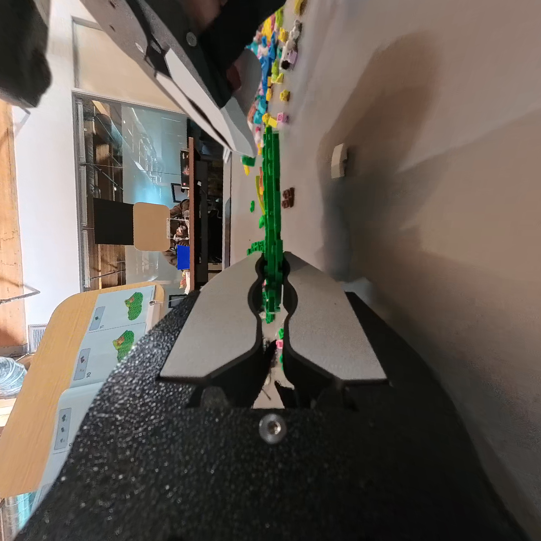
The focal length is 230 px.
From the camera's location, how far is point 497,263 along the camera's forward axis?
0.208ft

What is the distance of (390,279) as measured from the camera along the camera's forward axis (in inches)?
3.86

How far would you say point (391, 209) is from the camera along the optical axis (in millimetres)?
98

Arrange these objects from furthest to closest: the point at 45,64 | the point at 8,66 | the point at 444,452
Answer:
the point at 45,64, the point at 8,66, the point at 444,452

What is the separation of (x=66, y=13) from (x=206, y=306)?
17.443 ft

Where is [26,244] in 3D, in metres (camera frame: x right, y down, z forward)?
(-3.347, -0.357, 3.108)

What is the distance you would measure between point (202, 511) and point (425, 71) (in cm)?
14.1

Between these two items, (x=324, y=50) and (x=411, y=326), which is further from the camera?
(x=324, y=50)

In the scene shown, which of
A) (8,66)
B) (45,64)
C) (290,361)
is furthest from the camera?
(45,64)

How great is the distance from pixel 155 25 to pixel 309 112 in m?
0.105

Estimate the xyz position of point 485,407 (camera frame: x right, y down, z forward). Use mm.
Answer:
(62, 40, 66)

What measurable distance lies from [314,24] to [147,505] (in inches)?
10.02

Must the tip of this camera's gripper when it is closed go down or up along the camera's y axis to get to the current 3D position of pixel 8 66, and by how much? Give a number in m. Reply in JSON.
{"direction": "up", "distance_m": 0.096}

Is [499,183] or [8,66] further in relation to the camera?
[8,66]

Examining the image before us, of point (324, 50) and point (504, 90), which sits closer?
point (504, 90)

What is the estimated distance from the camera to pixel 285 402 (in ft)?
0.670

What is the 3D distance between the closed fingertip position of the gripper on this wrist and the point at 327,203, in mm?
49

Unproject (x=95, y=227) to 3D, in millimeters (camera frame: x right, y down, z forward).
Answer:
(-1104, -270, 1434)

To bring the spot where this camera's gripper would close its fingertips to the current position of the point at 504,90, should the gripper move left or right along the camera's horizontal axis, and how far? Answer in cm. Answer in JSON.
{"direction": "right", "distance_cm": 6.4}

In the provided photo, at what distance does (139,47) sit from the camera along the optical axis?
0.499 feet

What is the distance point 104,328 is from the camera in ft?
1.516

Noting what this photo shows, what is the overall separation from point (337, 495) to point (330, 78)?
0.630 feet

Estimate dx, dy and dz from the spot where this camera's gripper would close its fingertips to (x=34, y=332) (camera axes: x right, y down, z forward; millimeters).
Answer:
(-3322, 875, 3047)

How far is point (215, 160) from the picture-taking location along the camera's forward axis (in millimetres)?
3873

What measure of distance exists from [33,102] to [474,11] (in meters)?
0.212

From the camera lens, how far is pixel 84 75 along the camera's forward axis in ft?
10.523

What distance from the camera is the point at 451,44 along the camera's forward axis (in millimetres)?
75
